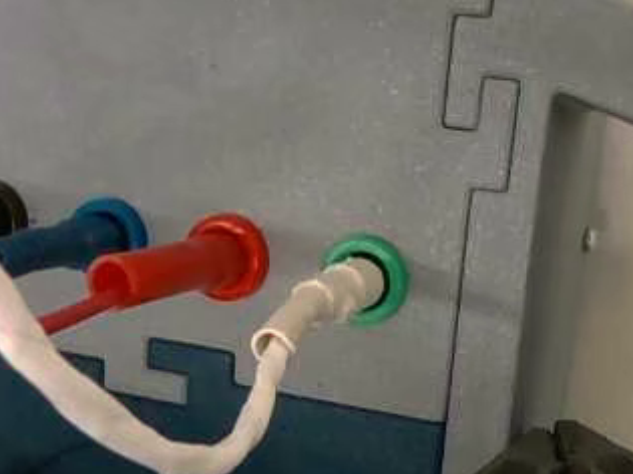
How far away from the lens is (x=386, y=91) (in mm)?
130

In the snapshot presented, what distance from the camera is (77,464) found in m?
0.160

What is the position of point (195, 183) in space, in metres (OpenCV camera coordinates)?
(-0.018, -0.008, 0.145)

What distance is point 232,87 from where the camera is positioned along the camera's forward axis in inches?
5.53

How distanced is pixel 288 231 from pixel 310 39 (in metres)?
0.030

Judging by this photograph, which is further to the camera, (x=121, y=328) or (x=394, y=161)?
(x=121, y=328)

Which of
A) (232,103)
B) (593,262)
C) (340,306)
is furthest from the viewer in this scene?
(593,262)

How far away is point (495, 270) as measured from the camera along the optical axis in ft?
0.414

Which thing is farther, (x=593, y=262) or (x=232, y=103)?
(x=593, y=262)

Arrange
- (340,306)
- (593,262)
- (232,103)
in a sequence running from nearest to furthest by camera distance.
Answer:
1. (340,306)
2. (232,103)
3. (593,262)

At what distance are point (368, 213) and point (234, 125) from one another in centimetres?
2.6

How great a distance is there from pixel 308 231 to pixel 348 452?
3.6 centimetres

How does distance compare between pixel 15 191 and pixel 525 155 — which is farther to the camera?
pixel 15 191

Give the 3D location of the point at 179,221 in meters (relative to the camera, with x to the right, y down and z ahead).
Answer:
(-0.021, -0.002, 0.147)

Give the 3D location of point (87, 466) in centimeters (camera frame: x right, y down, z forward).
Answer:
(-3.9, 4.1, 15.9)

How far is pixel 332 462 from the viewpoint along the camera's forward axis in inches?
5.52

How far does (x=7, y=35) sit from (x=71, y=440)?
0.070 m

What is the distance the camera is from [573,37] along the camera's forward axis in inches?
4.68

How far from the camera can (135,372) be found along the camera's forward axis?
154 mm

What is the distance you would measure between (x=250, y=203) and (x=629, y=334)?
0.109m

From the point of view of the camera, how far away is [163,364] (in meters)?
0.151

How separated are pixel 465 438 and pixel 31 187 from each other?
3.33 inches

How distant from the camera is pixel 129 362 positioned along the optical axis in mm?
154
